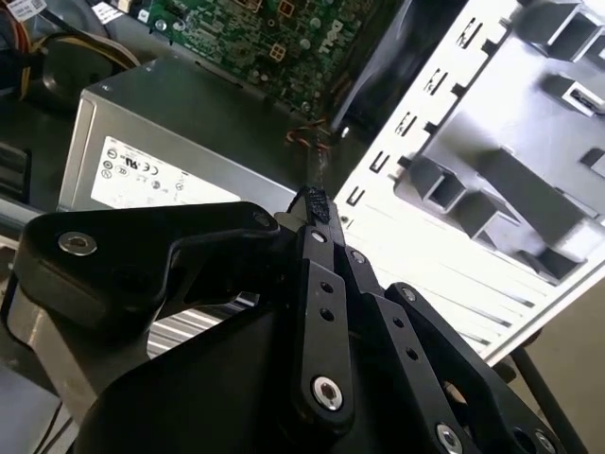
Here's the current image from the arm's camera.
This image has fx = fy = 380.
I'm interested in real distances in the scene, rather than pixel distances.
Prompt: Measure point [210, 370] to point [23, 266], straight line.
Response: Close to 1.5 in.

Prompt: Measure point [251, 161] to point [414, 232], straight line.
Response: Close to 9.9 in.

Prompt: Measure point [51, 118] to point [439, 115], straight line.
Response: Close to 13.7 in.

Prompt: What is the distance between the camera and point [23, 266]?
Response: About 2.6 in from the camera.

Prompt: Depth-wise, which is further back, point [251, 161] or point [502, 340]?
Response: I'd go with point [502, 340].

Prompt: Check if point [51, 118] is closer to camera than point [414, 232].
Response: Yep.

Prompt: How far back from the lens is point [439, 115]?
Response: Roughly 13.6 in.

